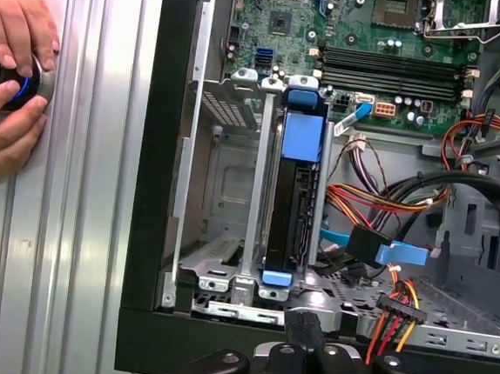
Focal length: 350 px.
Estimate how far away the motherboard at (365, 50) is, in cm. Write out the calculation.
Physical size ≈ 24.4 cm
Edges: (229, 35), (475, 63)
Size in pixels = √((475 − 229)² + (63 − 35)²) = 248 px
Distance = focal length × physical size / size in pixels = 350 × 24.4 / 248 = 34.4 cm
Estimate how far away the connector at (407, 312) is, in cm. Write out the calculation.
Physical size ≈ 2.5 cm
Edges: (378, 299), (425, 320)
Size in pixels = √((425 − 378)² + (320 − 299)²) = 51 px
Distance = focal length × physical size / size in pixels = 350 × 2.5 / 51 = 17.2 cm
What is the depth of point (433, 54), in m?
0.337
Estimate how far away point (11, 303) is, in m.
0.367
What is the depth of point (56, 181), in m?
0.367
